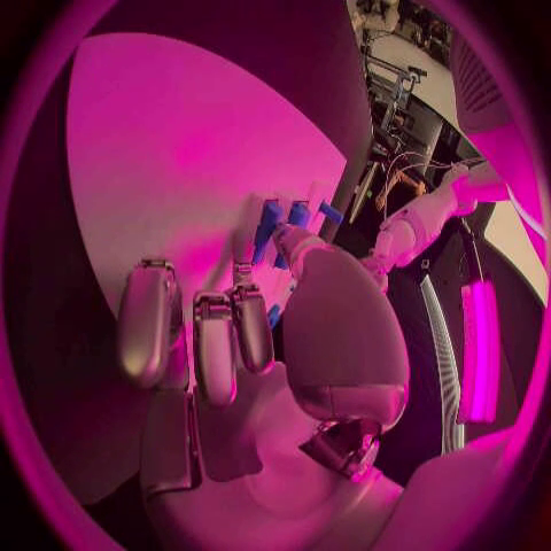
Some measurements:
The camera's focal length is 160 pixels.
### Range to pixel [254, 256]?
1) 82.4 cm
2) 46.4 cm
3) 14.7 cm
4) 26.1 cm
3) 14.7 cm

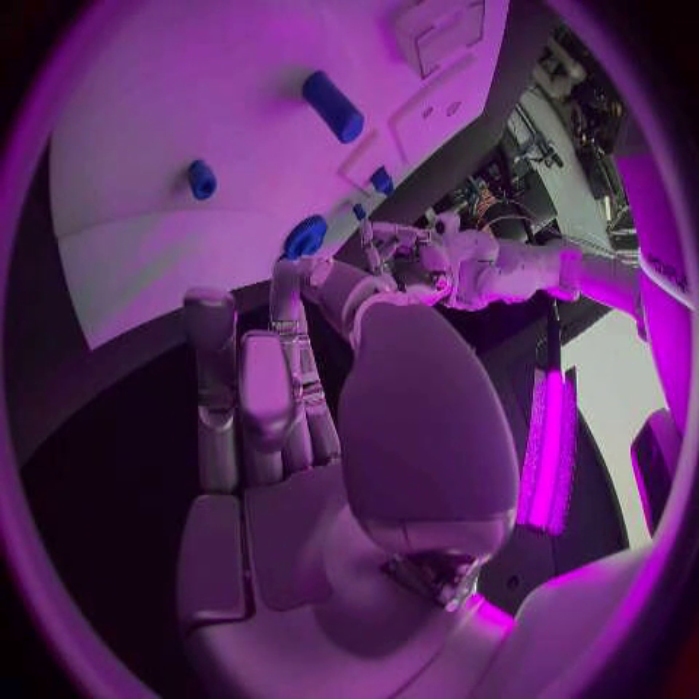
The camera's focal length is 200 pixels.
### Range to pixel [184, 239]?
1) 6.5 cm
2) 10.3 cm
2) 10.3 cm

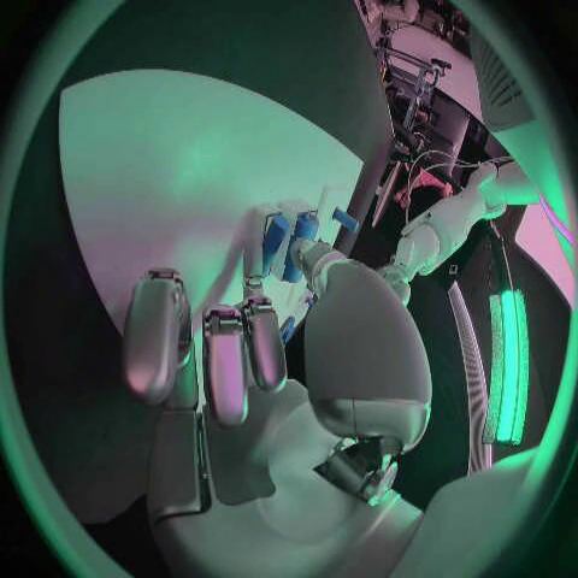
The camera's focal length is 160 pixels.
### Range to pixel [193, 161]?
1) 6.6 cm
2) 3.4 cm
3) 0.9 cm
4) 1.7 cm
1) 6.6 cm

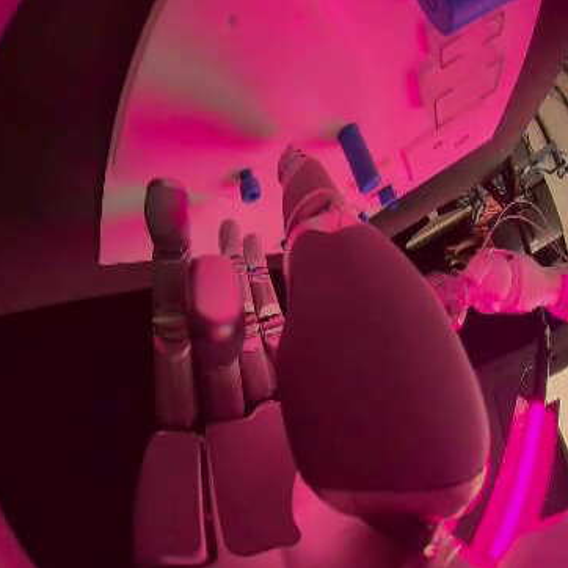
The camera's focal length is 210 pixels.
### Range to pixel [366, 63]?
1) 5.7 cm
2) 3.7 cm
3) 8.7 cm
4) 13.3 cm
3) 8.7 cm

